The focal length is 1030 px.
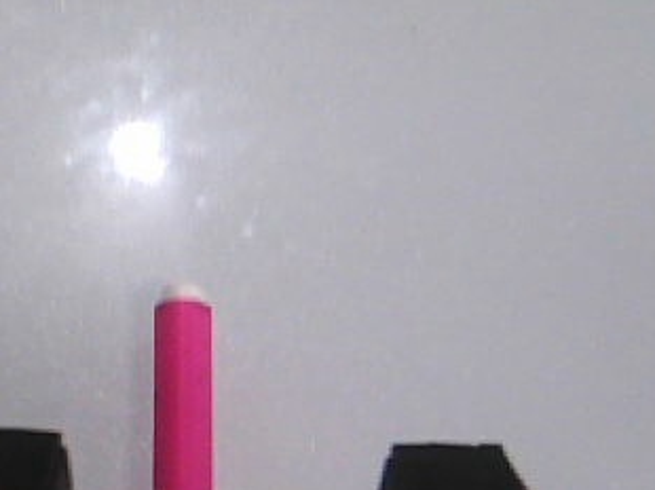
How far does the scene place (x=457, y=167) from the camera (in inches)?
12.54

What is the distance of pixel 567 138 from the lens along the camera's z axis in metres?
0.327

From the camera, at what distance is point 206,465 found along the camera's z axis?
26.2cm

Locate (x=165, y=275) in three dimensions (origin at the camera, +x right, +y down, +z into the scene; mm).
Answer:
(-46, 9, 293)

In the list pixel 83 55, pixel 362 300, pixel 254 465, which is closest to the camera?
pixel 254 465

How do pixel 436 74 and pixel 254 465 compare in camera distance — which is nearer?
pixel 254 465

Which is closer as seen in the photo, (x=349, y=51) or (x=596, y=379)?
(x=596, y=379)

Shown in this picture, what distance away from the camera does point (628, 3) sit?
0.350m

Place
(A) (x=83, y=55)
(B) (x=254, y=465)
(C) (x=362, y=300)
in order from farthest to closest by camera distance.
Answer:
(A) (x=83, y=55), (C) (x=362, y=300), (B) (x=254, y=465)

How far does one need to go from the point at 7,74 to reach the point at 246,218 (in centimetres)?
8.7

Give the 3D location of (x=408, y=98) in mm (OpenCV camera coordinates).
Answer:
(25, -45, 326)

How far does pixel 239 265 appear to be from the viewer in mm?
297

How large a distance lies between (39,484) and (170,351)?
0.555ft

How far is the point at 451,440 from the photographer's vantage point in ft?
0.907

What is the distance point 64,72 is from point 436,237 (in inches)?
4.87

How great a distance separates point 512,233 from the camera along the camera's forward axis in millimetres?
312

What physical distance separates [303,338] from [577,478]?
3.25 inches

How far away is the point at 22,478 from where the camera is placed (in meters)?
0.102

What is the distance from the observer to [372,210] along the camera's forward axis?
0.309 m

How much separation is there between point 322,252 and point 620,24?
0.418 ft

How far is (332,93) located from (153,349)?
0.324 ft

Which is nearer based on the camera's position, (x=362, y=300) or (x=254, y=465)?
(x=254, y=465)

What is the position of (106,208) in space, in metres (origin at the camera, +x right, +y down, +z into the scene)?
(-0.064, -0.011, 0.299)
